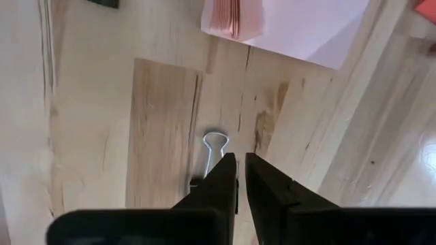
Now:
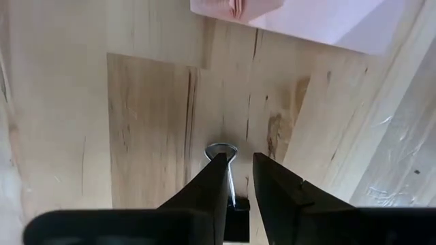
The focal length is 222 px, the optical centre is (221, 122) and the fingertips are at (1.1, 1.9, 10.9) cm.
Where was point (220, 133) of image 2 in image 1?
[218, 124]
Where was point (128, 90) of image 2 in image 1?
[148, 88]
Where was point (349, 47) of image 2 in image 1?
[316, 62]
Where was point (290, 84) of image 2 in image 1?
[273, 88]
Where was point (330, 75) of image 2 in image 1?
[304, 83]
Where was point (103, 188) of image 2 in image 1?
[120, 166]
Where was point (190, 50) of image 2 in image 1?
[198, 59]
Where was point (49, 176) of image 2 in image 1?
[77, 154]
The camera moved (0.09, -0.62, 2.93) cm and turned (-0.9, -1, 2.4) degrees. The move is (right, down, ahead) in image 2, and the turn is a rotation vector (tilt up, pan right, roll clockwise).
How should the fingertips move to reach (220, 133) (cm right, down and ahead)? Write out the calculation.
In image 1: (218, 124)
Lens distortion: small
Without the rotation = (218, 124) rotated by (0.9, 1, -2.4) degrees = (222, 121)
Disparity in y = 121 − 133 = -12 px
Pixels from centre = 121 − 122 = -1 px
Depth = (focal length × move down − pixels from centre × move ahead) / disparity = (222 × (-0.62) − (-1) × 2.93) / (-12) = (-137.64 − (-2.93)) / (-12) = -134.71 / (-12) = 11.2 cm
Right of the camera = (x − centre x) × depth / focal length = (220 − 221) × 11.2 / 222 = -0.1 cm
Down from the camera = (y − centre y) × depth / focal length = (133 − 122) × 11.2 / 222 = 0.6 cm
Offset = (right, down, depth) − fingertips = (-0.1, 0.6, 11.2) − (1.1, 1.9, 10.9) = (-1.2, -1.3, 0.3) cm
Between the fingers? maybe
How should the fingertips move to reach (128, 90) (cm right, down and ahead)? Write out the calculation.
In image 1: (148, 88)
Lens distortion: small
Without the rotation = (148, 88) rotated by (0.9, 1, -2.4) degrees = (151, 88)
Disparity in x = 151 − 128 = 23 px
Pixels from centre = 151 − 221 = -70 px
Depth = (focal length × move right − pixels from centre × move ahead) / disparity = (222 × 0.09 − (-70) × 2.93) / 23 = (19.98 − (-205.1)) / 23 = 225.08 / 23 = 9.8 cm
Right of the camera = (x − centre x) × depth / focal length = (128 − 221) × 9.8 / 222 = -4.1 cm
Down from the camera = (y − centre y) × depth / focal length = (90 − 122) × 9.8 / 222 = -1.4 cm
Offset = (right, down, depth) − fingertips = (-4.1, -1.4, 9.8) − (1.1, 1.9, 10.9) = (-5.2, -3.3, -1.1) cm
Between the fingers? no
